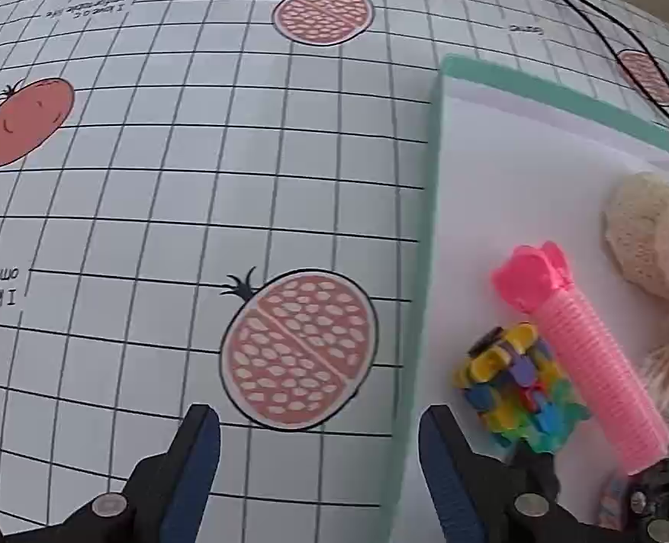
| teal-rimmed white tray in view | yes |
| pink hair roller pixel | (586, 360) |
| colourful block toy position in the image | (517, 390) |
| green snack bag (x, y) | not in this picture |
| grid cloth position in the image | (90, 230) |
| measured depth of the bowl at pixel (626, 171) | bowl not found |
